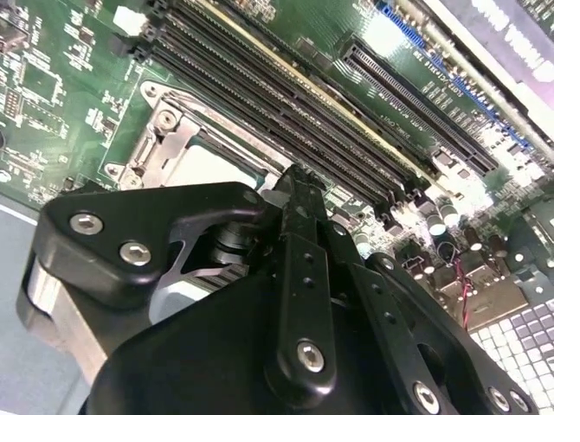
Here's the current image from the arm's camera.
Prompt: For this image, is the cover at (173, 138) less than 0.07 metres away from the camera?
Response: No

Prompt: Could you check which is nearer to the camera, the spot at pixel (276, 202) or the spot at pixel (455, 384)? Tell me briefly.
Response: The spot at pixel (455, 384) is nearer.

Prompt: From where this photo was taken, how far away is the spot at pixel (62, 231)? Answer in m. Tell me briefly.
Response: Somewhere near 0.066 metres.

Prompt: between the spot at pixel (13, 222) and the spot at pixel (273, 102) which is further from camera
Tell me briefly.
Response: Farther: the spot at pixel (13, 222)

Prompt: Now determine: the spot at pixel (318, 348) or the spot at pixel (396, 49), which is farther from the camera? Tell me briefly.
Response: Farther: the spot at pixel (396, 49)

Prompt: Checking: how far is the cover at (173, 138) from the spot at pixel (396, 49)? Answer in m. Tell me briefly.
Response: They're about 0.106 metres apart.

